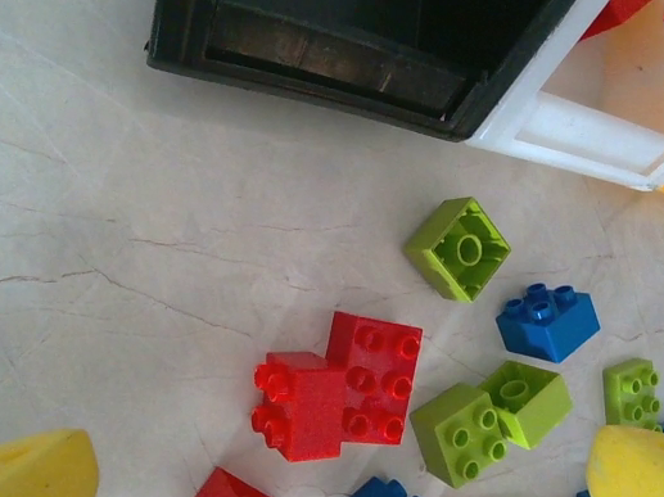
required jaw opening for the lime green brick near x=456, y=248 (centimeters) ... 3.7
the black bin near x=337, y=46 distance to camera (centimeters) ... 15.9
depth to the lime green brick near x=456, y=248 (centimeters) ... 20.8
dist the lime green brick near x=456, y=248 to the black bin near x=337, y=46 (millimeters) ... 93
